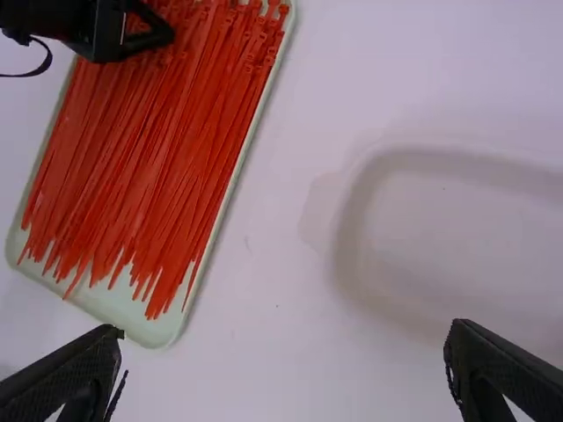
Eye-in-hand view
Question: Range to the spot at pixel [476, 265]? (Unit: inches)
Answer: That's 10.3in.

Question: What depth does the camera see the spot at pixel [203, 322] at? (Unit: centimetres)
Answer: I'd say 32.8cm.

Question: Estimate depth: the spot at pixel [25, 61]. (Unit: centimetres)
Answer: About 45.2cm.

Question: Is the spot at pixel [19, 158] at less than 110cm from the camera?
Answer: yes

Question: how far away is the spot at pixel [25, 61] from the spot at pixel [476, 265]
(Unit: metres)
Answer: Approximately 0.577m.

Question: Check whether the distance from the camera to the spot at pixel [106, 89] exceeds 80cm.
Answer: no

